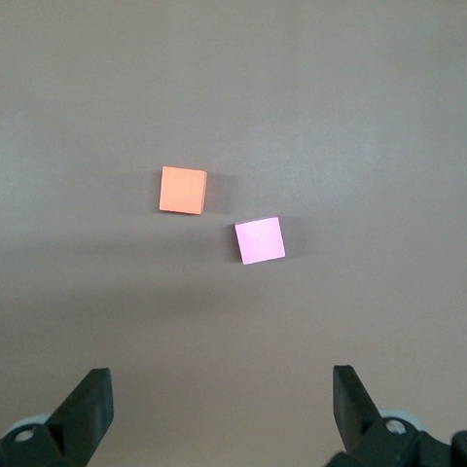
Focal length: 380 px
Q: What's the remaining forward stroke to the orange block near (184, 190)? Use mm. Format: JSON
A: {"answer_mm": 380}
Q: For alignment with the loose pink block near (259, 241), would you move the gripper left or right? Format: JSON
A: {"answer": "right"}
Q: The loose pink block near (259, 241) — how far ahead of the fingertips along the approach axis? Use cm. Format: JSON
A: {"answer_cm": 38}
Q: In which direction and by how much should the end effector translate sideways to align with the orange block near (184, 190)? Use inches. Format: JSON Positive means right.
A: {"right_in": -3}
